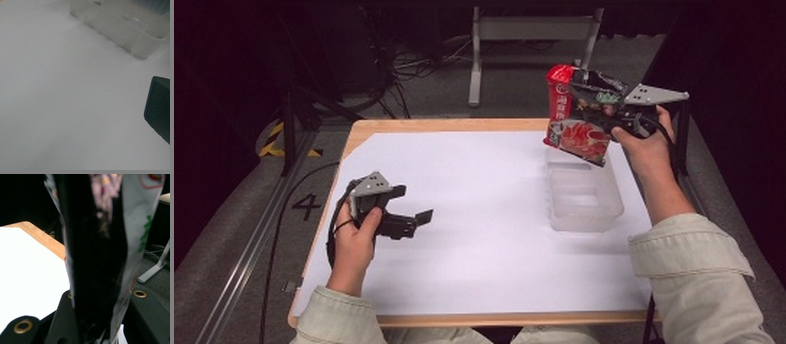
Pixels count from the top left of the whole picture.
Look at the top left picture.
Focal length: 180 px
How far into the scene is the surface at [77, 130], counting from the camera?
~9.6 inches
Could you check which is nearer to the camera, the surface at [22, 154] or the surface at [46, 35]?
the surface at [22, 154]
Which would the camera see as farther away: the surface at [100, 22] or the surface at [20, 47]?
the surface at [100, 22]
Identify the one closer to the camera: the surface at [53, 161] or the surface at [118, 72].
the surface at [53, 161]
